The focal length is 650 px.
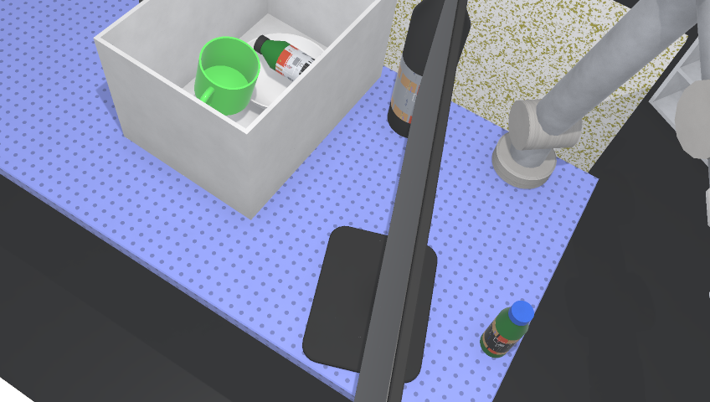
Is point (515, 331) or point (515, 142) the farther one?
point (515, 142)

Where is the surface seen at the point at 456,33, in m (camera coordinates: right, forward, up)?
(0.090, 0.575, 0.148)

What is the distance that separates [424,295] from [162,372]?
0.98 m

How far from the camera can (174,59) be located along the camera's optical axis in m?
1.05

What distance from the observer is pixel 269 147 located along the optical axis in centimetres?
90.9

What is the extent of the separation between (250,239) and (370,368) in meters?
0.43

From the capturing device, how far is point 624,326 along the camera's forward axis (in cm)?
189.0

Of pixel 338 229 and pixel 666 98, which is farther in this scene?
pixel 666 98

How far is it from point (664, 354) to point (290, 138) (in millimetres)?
1431

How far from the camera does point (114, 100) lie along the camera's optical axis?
97.9 centimetres

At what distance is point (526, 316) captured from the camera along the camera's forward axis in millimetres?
836

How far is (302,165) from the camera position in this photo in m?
1.07

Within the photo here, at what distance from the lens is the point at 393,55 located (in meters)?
1.52

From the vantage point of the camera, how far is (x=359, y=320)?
3.052 feet

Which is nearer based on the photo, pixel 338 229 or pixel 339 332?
pixel 339 332

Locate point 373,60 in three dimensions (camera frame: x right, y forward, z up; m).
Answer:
(0.032, 1.105, 0.238)

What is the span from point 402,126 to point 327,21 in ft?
0.78
